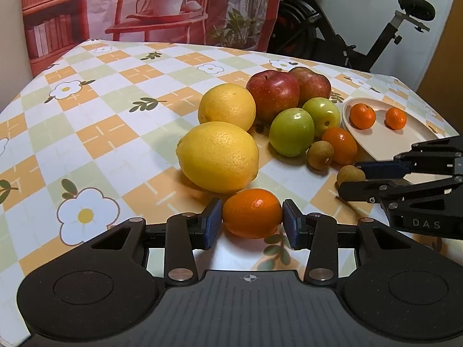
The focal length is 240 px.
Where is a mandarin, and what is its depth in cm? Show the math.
Location: (252, 211)
Opposite edges: (252, 188), (252, 238)
Span in pixels = 238 − 188 = 50 px
Physical span ≈ 3.3 cm
Distance from the camera = focal length × physical span ÷ span in pixels = 240 × 3.3 ÷ 50 = 15.8 cm
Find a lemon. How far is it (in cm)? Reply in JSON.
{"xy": [219, 155], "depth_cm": 16.4}
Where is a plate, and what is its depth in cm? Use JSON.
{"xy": [383, 136], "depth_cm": 31.2}
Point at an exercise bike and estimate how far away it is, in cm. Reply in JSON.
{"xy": [315, 9], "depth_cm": 119.3}
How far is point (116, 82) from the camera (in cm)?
30.1
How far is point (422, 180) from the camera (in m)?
0.246
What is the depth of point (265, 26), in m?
1.241
